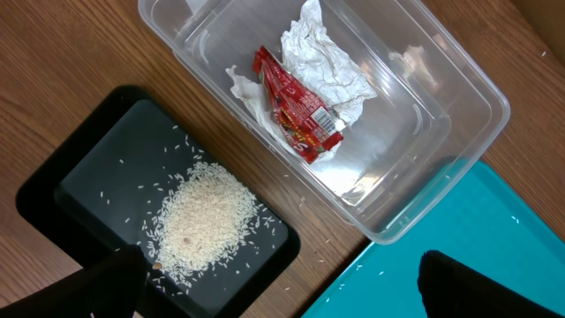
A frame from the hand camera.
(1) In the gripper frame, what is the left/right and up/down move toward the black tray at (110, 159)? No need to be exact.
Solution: 206 millimeters left / 77 millimeters down
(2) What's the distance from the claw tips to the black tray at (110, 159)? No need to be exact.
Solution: 321 millimeters
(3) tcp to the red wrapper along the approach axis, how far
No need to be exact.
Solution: 232 millimeters
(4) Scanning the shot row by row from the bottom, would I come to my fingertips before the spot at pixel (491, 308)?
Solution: no
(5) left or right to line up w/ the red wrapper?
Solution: right
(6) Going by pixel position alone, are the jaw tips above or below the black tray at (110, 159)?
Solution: below
